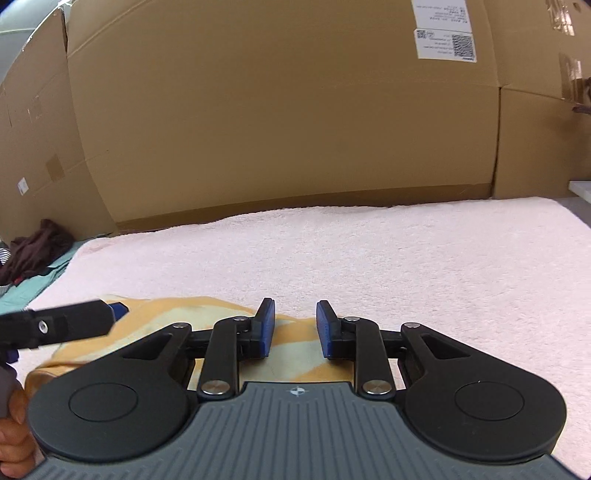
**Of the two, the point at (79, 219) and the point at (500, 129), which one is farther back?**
That's the point at (79, 219).

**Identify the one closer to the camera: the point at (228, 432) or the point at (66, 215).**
Should be the point at (228, 432).

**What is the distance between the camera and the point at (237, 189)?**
Approximately 15.6 inches.

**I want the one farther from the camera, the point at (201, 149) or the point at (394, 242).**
Looks like the point at (201, 149).

